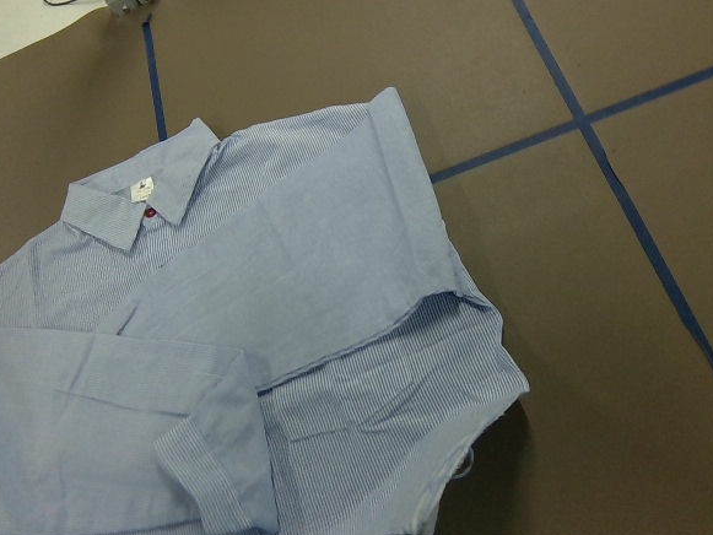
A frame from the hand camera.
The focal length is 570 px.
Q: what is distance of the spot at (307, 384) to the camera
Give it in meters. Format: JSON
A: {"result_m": 0.475}
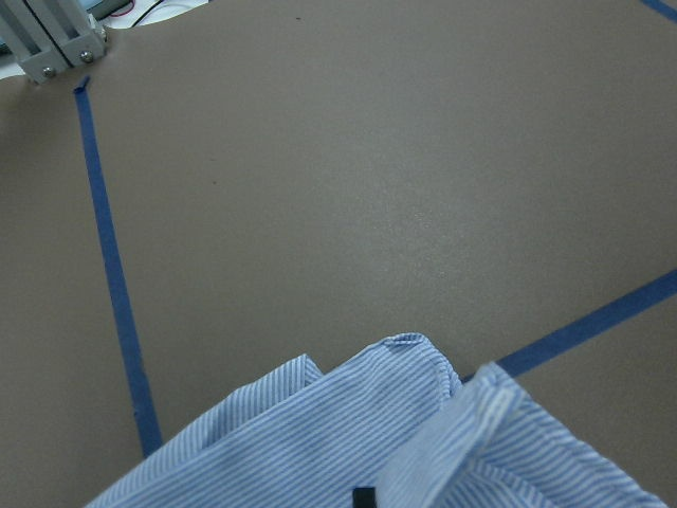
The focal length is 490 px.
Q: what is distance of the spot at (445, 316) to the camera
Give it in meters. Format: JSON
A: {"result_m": 0.237}
